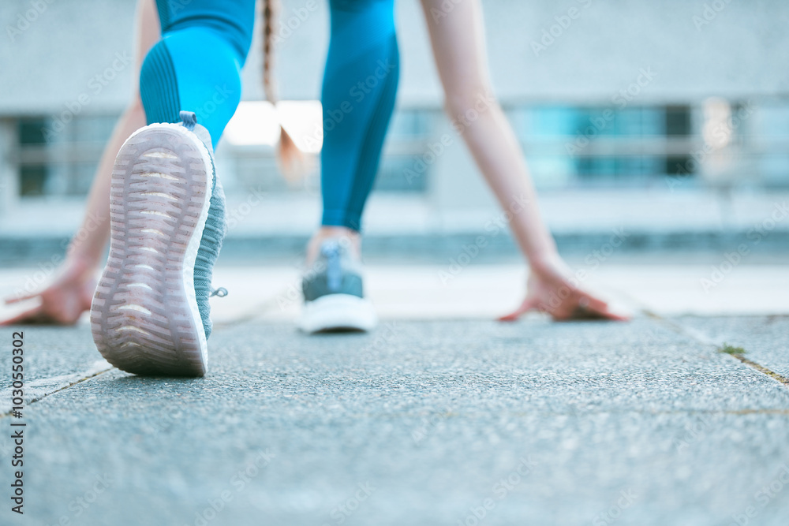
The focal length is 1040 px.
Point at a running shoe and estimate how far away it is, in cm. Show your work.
Location: (159, 251)
Edges: (147, 372), (183, 112)
Span in pixels = √((183 − 147)² + (372 − 112)²) = 262 px
Actual span ≈ 23.0 cm
Depth = focal length × actual span / span in pixels = 1040 × 23.0 / 262 = 91.3 cm
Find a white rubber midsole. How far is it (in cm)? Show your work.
Location: (338, 314)
Edges: (301, 315), (375, 312)
Span in pixels = √((375 − 301)² + (315 − 312)²) = 74 px
Actual span ≈ 8.7 cm
Depth = focal length × actual span / span in pixels = 1040 × 8.7 / 74 = 122.3 cm
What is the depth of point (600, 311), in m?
1.289
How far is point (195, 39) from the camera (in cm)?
100.9
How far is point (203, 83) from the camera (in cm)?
98.7
